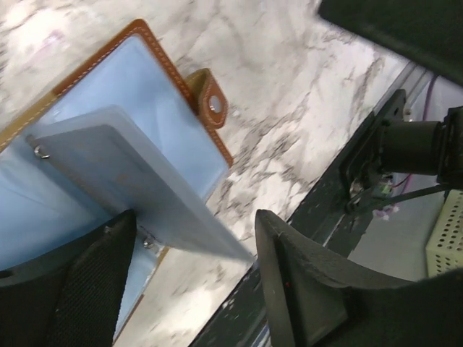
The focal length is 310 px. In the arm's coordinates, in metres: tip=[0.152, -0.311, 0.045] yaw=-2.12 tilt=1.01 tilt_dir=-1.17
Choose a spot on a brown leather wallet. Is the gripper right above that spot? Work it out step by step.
Brown leather wallet: at (200, 90)
Going straight down, the gripper lands at: (151, 204)
Error right in the image ≈ 0.026 m
Error up in the image ≈ 0.064 m
Image right, in the arm's axes = (cos(yaw), sin(yaw)) = (cos(-2.12), sin(-2.12)) = (-0.522, -0.853)
Image up, in the arm's axes = (-sin(yaw), cos(yaw)) = (0.853, -0.522)
Move = error right × image right + error up × image up = 0.026 × (-0.522, -0.853) + 0.064 × (0.853, -0.522) = (0.041, -0.056) m
Goal = tip + move = (0.152, -0.311) + (0.041, -0.056) = (0.193, -0.367) m
Length of the move = √(0.041² + (-0.056)²) = 0.069 m
Lined up (within 0.02 m)? 0.069 ≥ 0.02, so no
